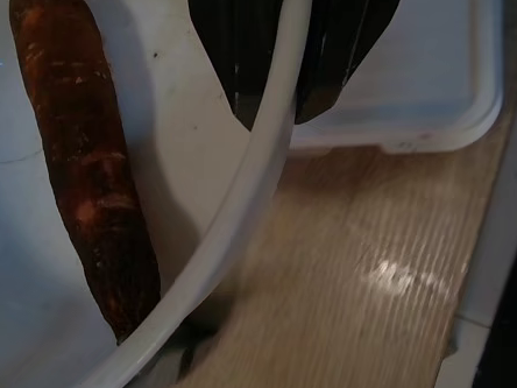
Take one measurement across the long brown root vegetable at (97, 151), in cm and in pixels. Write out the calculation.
Real span ≈ 2.2 cm
Edge pixels: (46, 165), (125, 144)
Span in the image = √((125 - 46)² + (165 - 144)²) = 82 px
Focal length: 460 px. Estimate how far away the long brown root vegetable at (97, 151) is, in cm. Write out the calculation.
Depth = focal length · real span / span in the image = 460 · 2.2 / 82 = 12.3 cm
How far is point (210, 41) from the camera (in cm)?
7.2
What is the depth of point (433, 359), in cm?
17.8
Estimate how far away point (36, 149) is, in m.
0.16
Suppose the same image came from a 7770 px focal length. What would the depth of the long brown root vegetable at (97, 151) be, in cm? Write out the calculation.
Depth = focal length · real span / span in the image = 7770 · 2.2 / 82 = 208.5 cm
